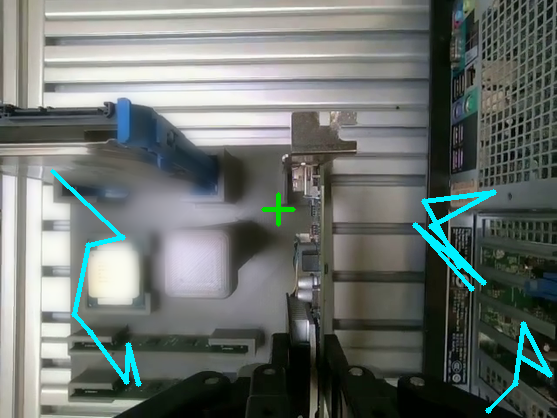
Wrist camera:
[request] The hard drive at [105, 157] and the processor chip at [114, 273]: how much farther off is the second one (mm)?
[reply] 125 millimetres.
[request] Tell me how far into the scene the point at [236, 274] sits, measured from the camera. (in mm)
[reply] 143 millimetres.
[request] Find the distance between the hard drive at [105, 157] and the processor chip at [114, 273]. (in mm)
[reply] 153 millimetres.
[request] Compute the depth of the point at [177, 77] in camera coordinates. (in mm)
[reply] 277 millimetres.
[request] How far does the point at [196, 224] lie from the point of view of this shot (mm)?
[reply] 271 millimetres.
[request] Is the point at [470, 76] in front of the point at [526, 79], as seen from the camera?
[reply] Nope.
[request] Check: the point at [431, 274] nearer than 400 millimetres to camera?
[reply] Yep.
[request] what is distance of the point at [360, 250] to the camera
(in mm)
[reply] 268 millimetres.
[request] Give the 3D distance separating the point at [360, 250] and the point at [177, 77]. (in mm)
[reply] 203 millimetres.
